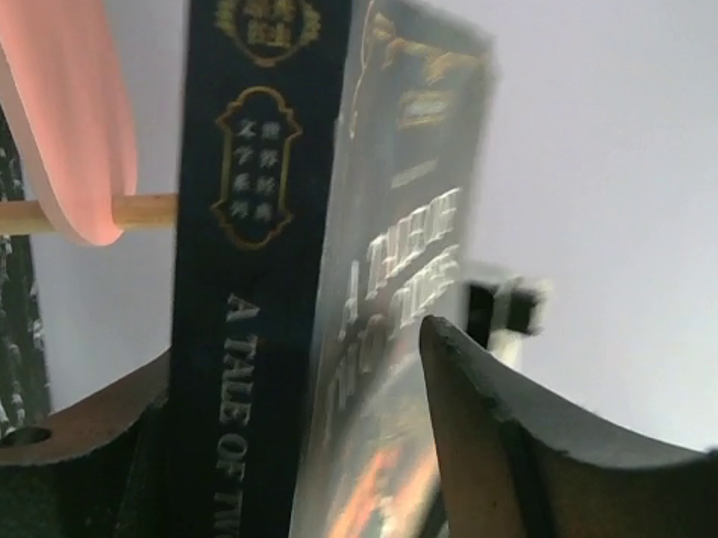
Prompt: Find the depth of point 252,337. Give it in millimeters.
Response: 78 mm

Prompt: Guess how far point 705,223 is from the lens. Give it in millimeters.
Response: 755 mm

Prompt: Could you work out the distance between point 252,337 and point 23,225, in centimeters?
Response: 51.0 cm

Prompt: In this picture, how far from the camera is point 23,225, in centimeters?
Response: 50.3 cm

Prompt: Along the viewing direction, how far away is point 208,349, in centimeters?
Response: 7.8 cm

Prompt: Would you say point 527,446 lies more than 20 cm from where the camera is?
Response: No

